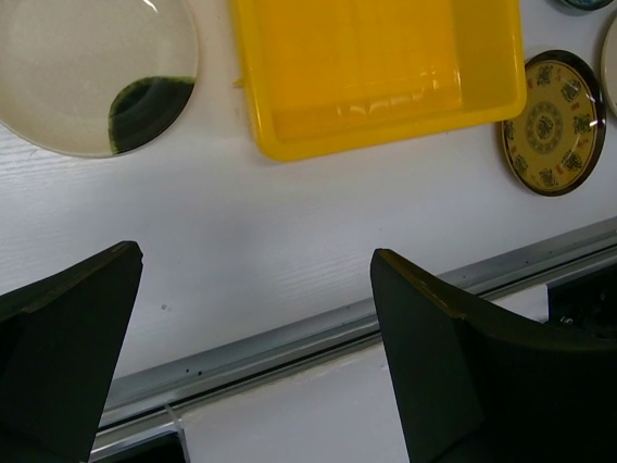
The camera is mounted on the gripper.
Query: If one arm comes in from the left edge of the photo and another from the right, which arm is farther from the cream plate at (x=76, y=33), left or right?
Result: Right
Query: If we cropped this photo down to only its left half, would the cream plate at (x=76, y=33) still be in it?
Result: Yes
